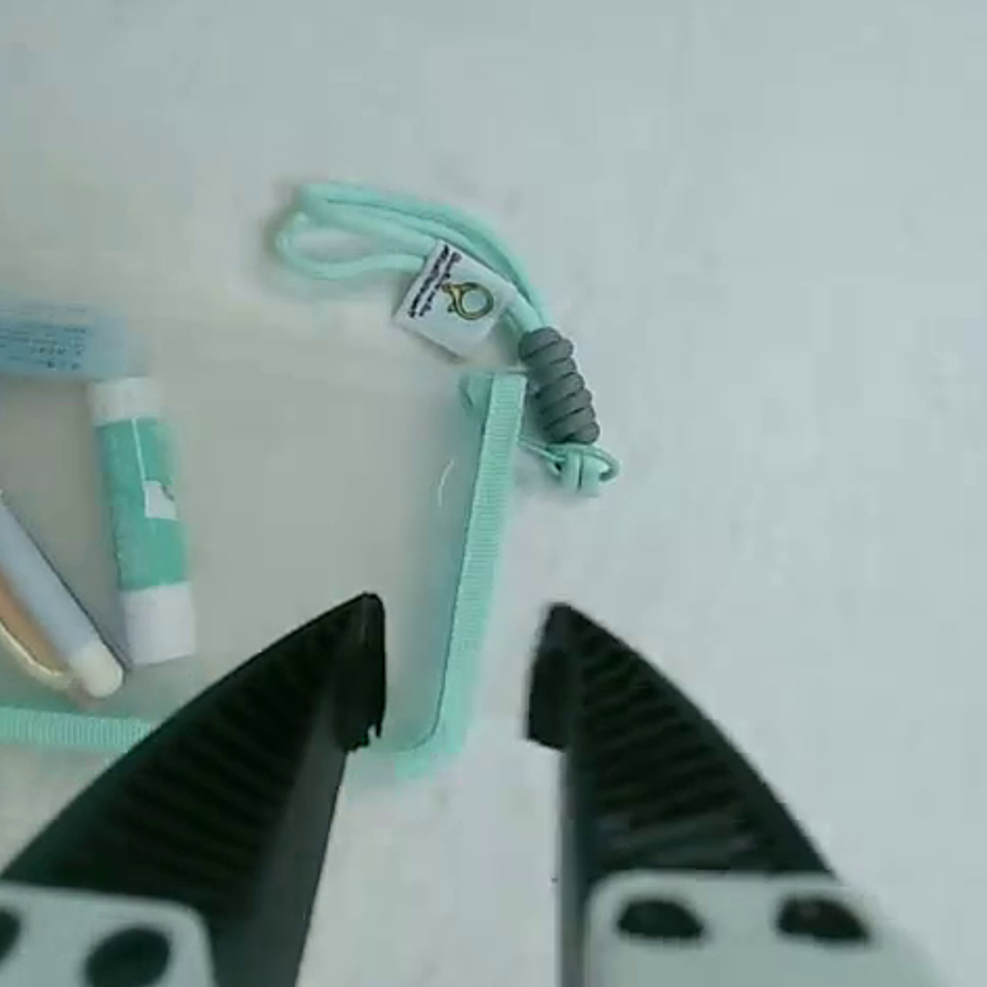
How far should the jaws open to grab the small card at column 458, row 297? 0.030 meters.
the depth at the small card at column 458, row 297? 0.321 meters.
